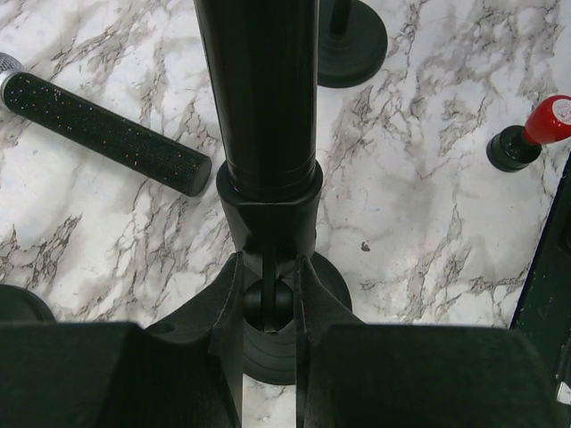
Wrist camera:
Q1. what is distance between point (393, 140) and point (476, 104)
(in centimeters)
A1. 10.2

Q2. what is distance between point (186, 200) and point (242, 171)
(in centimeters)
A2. 21.5

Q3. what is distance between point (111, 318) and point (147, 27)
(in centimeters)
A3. 30.0

